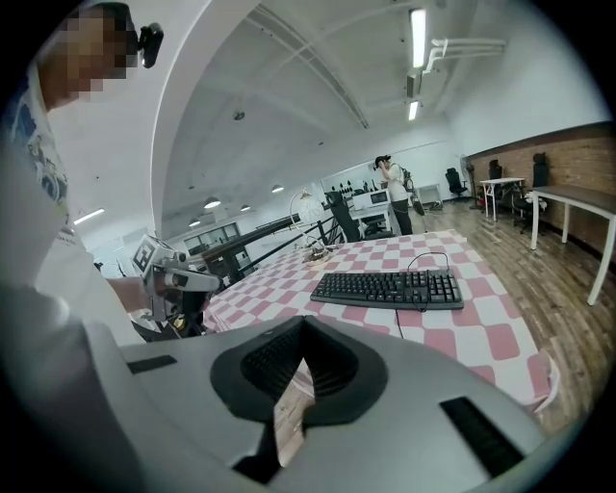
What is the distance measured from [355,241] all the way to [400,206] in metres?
1.394

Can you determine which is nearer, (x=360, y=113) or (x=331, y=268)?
(x=331, y=268)

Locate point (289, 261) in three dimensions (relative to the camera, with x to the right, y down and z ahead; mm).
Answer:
(-122, 118, 1006)

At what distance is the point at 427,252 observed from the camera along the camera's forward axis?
505 millimetres

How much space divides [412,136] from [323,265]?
6298mm

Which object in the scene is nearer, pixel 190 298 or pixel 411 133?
pixel 190 298

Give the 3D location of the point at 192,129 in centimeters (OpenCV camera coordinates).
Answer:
(-242.2, -243.3, 209.7)

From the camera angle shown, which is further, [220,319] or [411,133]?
[411,133]

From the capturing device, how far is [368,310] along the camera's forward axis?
36.0 cm

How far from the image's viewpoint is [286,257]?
1.117 metres

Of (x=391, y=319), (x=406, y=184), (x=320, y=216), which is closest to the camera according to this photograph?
(x=391, y=319)

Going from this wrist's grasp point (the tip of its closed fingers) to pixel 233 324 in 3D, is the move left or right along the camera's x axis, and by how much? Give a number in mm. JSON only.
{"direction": "left", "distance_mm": 266}

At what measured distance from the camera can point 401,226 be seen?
7.689 ft

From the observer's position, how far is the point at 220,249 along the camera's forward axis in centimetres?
94.4

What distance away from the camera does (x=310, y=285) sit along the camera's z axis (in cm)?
59.9

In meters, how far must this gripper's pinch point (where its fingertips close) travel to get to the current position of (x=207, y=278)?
0.211

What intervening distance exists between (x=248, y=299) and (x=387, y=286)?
0.580m

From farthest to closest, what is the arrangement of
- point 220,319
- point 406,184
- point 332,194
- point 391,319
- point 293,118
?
point 293,118 > point 406,184 > point 332,194 > point 220,319 > point 391,319

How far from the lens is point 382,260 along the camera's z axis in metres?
0.593

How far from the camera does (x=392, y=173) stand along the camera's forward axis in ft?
6.646

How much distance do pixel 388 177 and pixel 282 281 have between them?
7.847 ft

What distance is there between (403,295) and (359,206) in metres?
2.408

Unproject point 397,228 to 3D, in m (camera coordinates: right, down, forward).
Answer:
(2.063, -0.363, 3.004)

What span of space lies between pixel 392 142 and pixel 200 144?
625.8 centimetres

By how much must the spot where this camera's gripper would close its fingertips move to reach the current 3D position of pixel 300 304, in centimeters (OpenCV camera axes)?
(-1.4, 15.9, 38.3)

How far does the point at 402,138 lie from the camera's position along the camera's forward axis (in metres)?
4.081

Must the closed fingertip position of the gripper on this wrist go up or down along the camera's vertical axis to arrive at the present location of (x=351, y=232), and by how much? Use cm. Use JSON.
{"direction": "up", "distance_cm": 18.2}
